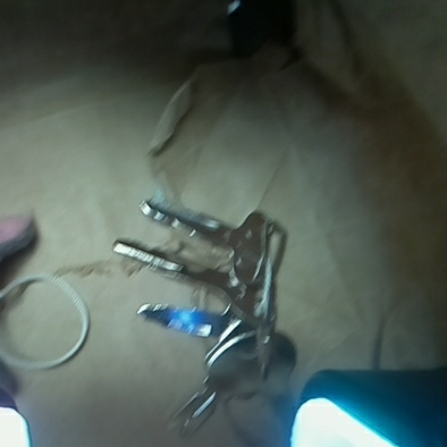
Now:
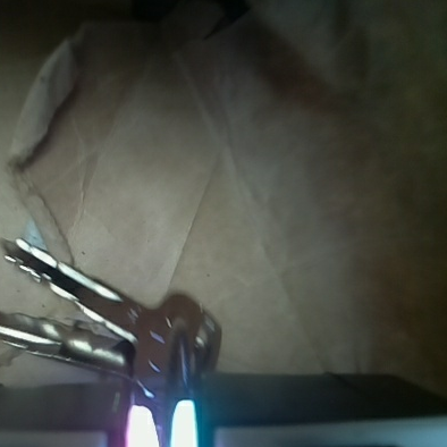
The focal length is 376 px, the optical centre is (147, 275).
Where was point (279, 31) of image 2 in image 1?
[325, 68]
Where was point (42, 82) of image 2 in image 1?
[173, 104]
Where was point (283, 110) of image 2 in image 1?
[334, 118]
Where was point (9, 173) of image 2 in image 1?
[149, 157]
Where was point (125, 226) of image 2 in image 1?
[217, 194]
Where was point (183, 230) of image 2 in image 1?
[256, 199]
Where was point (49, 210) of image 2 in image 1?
[170, 181]
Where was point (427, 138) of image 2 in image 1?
[425, 139]
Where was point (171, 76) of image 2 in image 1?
[258, 94]
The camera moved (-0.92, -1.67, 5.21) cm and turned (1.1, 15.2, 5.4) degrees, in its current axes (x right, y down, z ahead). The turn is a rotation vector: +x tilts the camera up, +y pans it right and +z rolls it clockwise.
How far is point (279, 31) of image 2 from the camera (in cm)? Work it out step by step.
Same point in image 1: (325, 68)
Lens distortion: too large to triangulate
Depth by eye ~ 7.5 cm
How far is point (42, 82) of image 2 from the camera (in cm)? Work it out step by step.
Same point in image 1: (173, 104)
Lens distortion: too large to triangulate
Depth by eye ~ 7.3 cm
